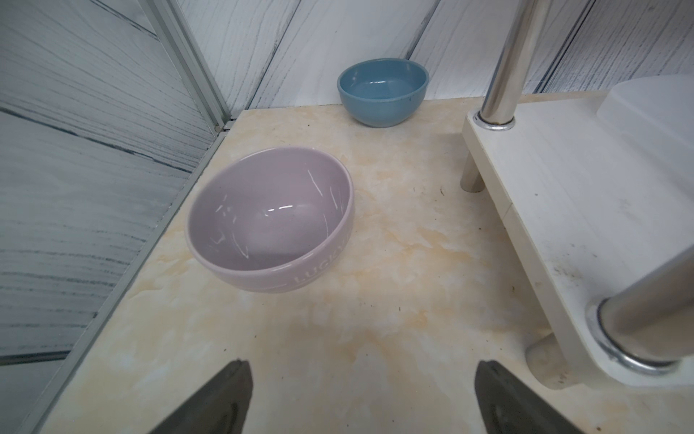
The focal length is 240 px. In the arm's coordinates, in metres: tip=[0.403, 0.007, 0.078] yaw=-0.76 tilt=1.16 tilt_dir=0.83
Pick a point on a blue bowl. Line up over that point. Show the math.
Blue bowl: pixel (381, 86)
Spot straight below the gripper: (363, 395)
Offset right in the image ~ 0.039 m
Offset up in the image ~ 0.354 m
Image right, in the arm's axes = (cos(yaw), sin(yaw)) = (cos(-0.76), sin(-0.76)) = (0.725, -0.689)
Image up, in the arm's axes = (-sin(yaw), cos(yaw)) = (0.689, 0.725)
Move = offset right * image right + offset up * image up = 0.039 * (0.725, -0.689) + 0.354 * (0.689, 0.725) = (0.272, 0.230) m
Goal = tip + move = (0.403, 0.007) + (0.272, 0.230) = (0.675, 0.237) m
Length of the move = sqrt(0.272**2 + 0.230**2) = 0.356 m
Lined up to begin with (within 0.02 m)? 0.356 >= 0.02, so no
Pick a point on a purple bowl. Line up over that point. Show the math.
Purple bowl: pixel (268, 228)
Spot straight below the gripper: (363, 395)
Offset right in the image ~ -0.076 m
Offset up in the image ~ 0.111 m
Image right, in the arm's axes = (cos(yaw), sin(yaw)) = (cos(-0.76), sin(-0.76)) = (0.725, -0.689)
Image up, in the arm's axes = (-sin(yaw), cos(yaw)) = (0.689, 0.725)
Move = offset right * image right + offset up * image up = -0.076 * (0.725, -0.689) + 0.111 * (0.689, 0.725) = (0.021, 0.133) m
Goal = tip + move = (0.403, 0.007) + (0.021, 0.133) = (0.424, 0.140) m
Length of the move = sqrt(0.021**2 + 0.133**2) = 0.135 m
Lined up to begin with (within 0.02 m)? 0.135 >= 0.02, so no
